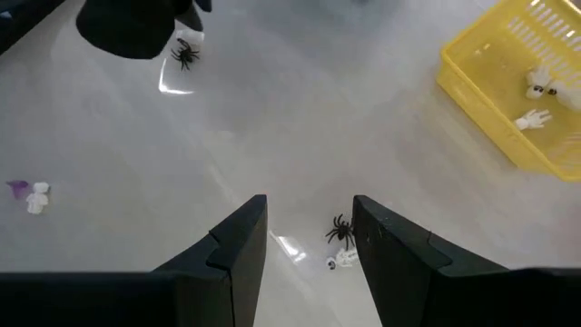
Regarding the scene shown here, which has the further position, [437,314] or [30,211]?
[30,211]

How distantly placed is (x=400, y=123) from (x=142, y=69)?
301 mm

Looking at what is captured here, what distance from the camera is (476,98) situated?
260 millimetres

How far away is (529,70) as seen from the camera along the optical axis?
0.296 metres

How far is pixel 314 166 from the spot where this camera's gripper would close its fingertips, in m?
0.202

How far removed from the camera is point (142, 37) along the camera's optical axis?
20.3 cm

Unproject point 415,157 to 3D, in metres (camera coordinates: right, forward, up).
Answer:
(0.130, 0.301, 0.005)

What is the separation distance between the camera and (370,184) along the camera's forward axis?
0.302m

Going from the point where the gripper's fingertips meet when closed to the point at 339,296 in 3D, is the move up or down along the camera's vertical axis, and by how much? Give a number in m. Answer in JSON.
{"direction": "down", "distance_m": 0.114}

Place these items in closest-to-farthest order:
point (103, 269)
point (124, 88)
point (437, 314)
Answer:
point (437, 314) < point (103, 269) < point (124, 88)

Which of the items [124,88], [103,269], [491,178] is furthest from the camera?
[124,88]

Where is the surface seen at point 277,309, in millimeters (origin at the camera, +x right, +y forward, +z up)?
(-11, 294, -147)

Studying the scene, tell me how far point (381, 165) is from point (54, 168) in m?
0.371

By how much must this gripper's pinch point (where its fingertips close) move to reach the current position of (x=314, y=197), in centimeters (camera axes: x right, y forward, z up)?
(1.6, 19.6, -1.8)

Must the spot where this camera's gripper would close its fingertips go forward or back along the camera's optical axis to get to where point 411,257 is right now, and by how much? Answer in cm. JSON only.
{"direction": "back", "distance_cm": 4.2}

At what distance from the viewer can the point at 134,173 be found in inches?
12.94

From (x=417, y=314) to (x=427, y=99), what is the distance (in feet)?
0.940

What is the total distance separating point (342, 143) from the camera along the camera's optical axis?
310mm

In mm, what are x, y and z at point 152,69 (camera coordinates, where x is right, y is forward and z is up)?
(-161, 344, 109)

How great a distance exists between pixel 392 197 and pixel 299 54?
185 mm

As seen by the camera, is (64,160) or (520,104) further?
(64,160)

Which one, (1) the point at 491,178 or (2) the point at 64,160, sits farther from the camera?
(2) the point at 64,160

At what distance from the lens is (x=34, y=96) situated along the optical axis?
1.167 feet

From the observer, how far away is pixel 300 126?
31.7 centimetres

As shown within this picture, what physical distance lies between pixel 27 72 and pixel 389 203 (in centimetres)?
45.7

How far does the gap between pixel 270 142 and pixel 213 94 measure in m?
0.086

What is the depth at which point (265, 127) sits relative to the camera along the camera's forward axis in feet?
1.053
